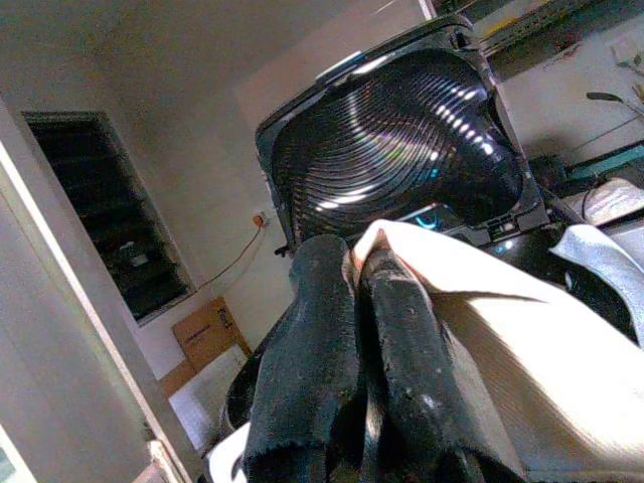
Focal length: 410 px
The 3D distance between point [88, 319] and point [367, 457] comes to 75 centimeters.
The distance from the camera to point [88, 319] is 69 centimeters.
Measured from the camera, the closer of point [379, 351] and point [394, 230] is point [379, 351].
